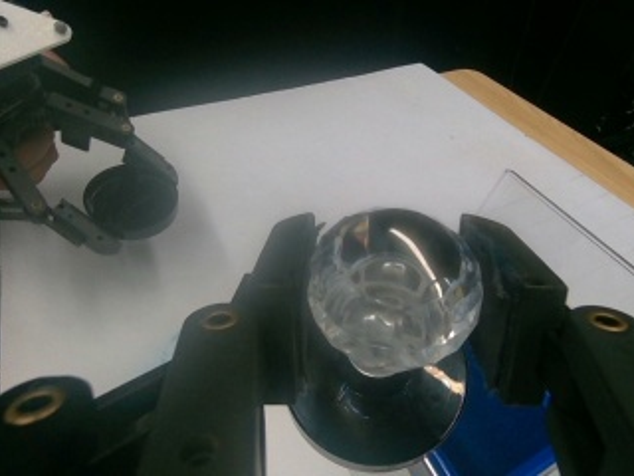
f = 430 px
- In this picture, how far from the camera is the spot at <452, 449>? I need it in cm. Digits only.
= 21.6
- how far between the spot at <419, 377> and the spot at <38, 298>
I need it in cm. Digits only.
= 28.8
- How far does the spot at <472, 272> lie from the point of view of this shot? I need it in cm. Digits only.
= 8.4
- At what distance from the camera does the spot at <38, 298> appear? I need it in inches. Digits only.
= 11.7
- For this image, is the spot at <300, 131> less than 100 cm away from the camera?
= yes
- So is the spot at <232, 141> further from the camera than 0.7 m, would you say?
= no
